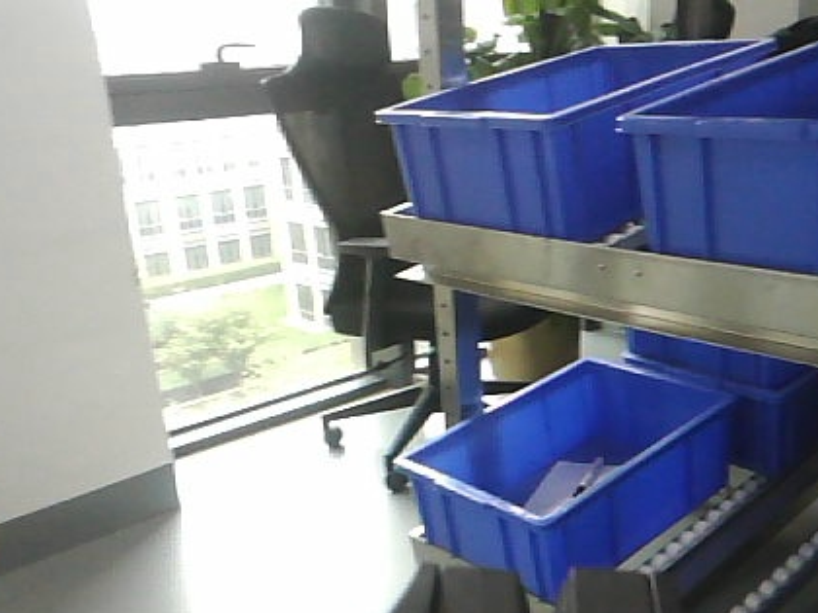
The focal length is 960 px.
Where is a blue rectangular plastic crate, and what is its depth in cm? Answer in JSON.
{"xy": [672, 436], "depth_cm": 143.4}
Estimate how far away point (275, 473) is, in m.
2.338
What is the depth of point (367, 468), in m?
2.341
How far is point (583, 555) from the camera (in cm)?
140.2
